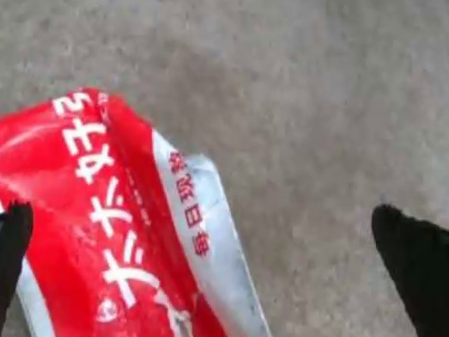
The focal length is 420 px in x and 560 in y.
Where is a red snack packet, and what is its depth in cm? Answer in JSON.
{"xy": [135, 278], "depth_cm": 18.2}
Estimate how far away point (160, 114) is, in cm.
23.2
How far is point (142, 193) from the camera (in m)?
0.175
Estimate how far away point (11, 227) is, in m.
0.111
